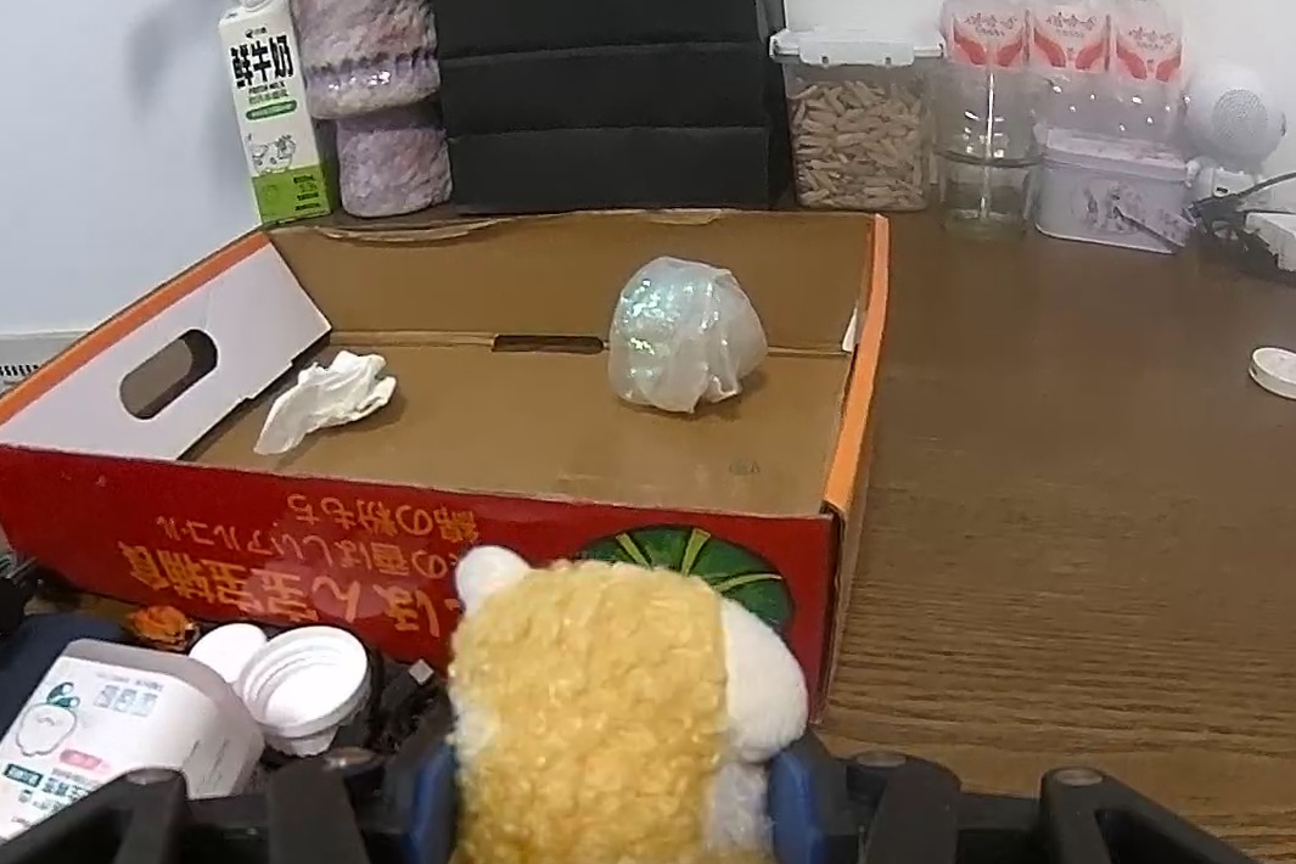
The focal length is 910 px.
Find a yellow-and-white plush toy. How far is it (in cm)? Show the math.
Position in the image: (623, 703)
Edge pixels: (458, 755), (770, 758)
Size in the image = sqrt((770 - 458)^2 + (758 - 755)^2) = 312 px
True size: about 4.0 cm
Depth = focal length * true size / size in the image = 910 * 4.0 / 312 = 11.7 cm
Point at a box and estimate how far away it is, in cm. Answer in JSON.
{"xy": [123, 467], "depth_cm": 25.3}
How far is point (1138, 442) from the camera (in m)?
0.328
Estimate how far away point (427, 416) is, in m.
0.400
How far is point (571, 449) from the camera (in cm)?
36.3
